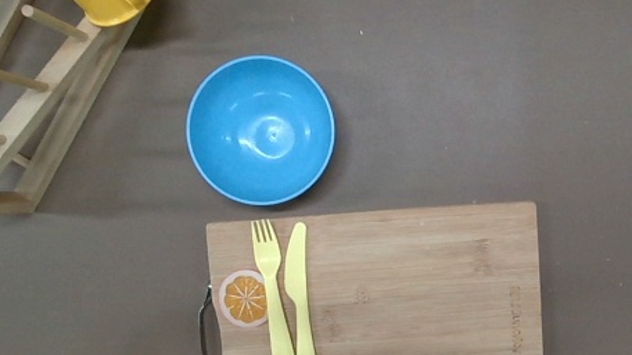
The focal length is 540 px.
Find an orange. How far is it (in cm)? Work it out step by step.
Pixel: (243, 291)
Edge pixels: (243, 271), (243, 326)
Span in the image = 326 - 271 = 55 px
Actual span ≈ 5.6 cm
Distance = focal length · actual span / span in the image = 540 · 5.6 / 55 = 55.0 cm
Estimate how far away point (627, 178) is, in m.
0.546
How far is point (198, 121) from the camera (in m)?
0.491
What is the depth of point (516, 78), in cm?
53.8
